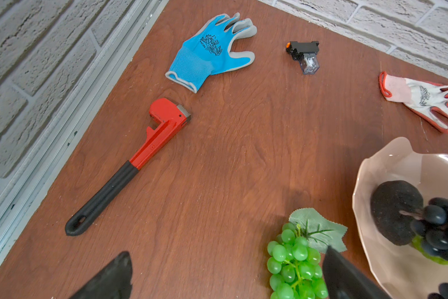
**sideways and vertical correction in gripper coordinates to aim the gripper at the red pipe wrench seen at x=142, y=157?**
Left by 13.2 centimeters, then down by 5.9 centimeters.

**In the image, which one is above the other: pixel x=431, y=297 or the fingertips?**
The fingertips.

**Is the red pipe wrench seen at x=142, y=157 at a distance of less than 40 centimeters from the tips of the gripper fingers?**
Yep.

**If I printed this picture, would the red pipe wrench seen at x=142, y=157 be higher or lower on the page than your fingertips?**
Higher.

